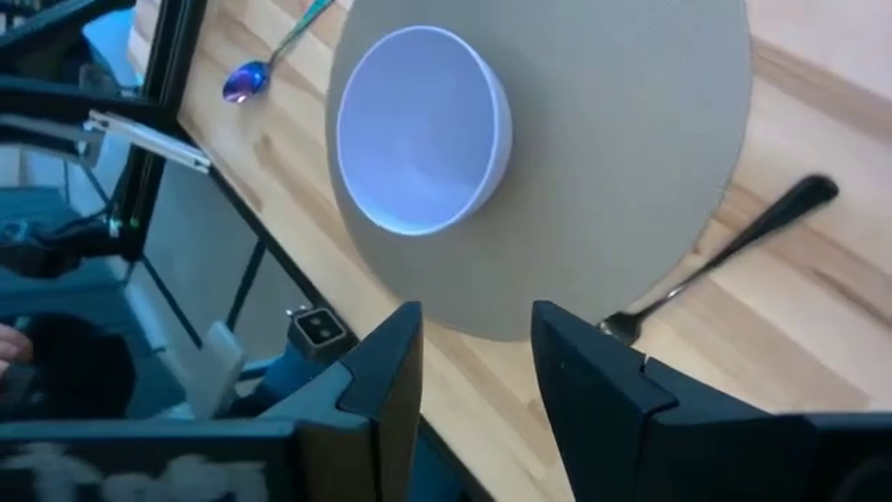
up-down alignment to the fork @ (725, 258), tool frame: 0.05m down
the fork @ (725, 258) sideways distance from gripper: 0.17m right
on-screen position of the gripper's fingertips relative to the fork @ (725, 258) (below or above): below
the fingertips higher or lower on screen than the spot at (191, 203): lower
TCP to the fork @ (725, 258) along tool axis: 0.17m
